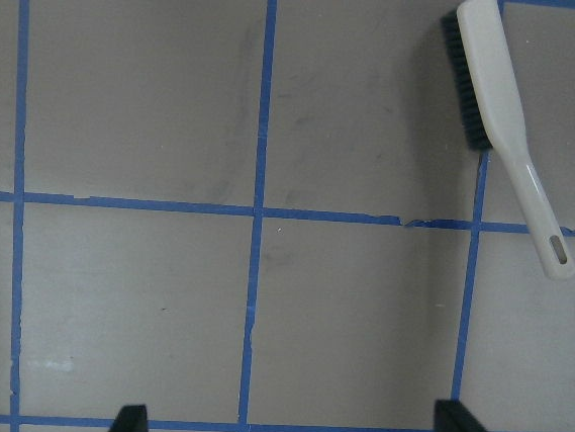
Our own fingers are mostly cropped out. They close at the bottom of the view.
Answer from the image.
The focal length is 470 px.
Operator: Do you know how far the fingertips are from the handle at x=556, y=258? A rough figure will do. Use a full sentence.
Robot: The distance from the fingertips to the handle at x=556, y=258 is 38 centimeters.
